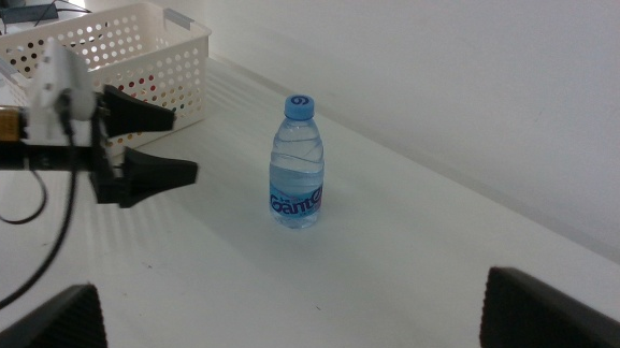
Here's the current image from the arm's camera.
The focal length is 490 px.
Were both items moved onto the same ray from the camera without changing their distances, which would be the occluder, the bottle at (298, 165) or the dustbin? The bottle.
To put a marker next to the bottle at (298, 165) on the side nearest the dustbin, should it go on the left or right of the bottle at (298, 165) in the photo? Left.
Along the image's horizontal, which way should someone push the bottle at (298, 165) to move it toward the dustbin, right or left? Left.
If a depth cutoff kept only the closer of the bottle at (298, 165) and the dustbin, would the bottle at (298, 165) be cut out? No.
